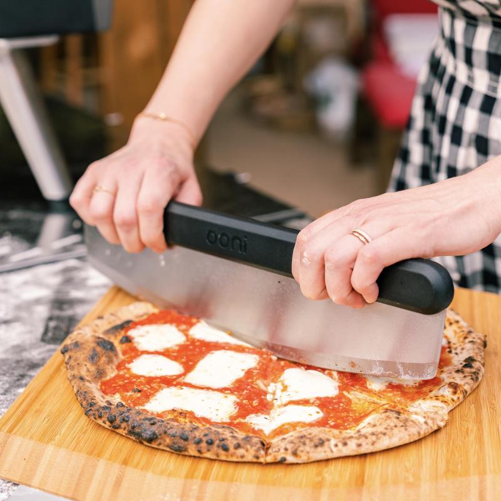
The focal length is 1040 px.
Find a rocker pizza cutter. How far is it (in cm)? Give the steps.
Pixel: (275, 302)
Edge pixels: (85, 237), (441, 339)
Apparent size = sqrt((441 - 85)^2 + (339 - 237)^2) = 370 px
Actual size ≈ 28.8 cm
Distance from the camera = focal length * actual size / apparent size = 1040 * 28.8 / 370 = 81.0 cm
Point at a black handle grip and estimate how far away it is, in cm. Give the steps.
Pixel: (279, 249)
Edge pixels: (164, 219), (452, 294)
Apparent size = sqrt((452 - 164)^2 + (294 - 219)^2) = 298 px
Actual size ≈ 22.3 cm
Distance from the camera = focal length * actual size / apparent size = 1040 * 22.3 / 298 = 77.8 cm
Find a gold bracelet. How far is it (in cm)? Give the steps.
Pixel: (171, 120)
Edge pixels: (141, 111), (196, 136)
Apparent size = sqrt((196 - 141)^2 + (136 - 111)^2) = 60 px
Actual size ≈ 5.4 cm
Distance from the camera = focal length * actual size / apparent size = 1040 * 5.4 / 60 = 93.6 cm
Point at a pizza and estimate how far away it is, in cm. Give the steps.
Pixel: (252, 389)
Edge pixels: (70, 377), (455, 405)
Apparent size = sqrt((455 - 70)^2 + (405 - 377)^2) = 386 px
Actual size ≈ 29.0 cm
Distance from the camera = focal length * actual size / apparent size = 1040 * 29.0 / 386 = 78.1 cm
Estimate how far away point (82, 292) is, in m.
0.959
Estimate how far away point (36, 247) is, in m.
1.034
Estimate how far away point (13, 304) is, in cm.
92.8
